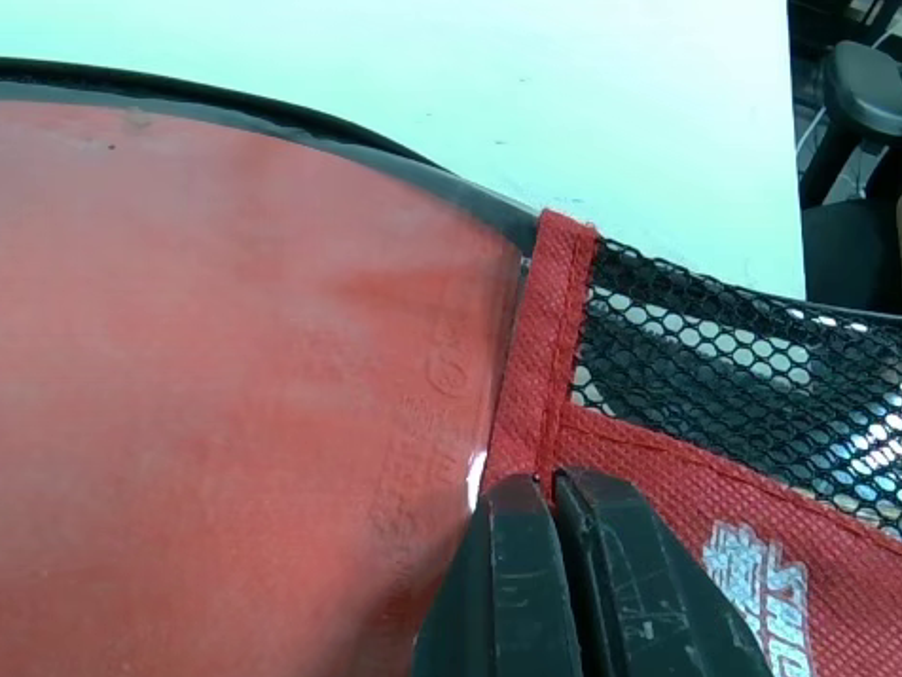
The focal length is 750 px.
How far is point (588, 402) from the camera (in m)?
0.123
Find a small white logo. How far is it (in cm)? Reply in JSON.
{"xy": [768, 590], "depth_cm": 10.5}
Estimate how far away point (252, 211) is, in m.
0.131
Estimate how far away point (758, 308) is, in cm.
14.2
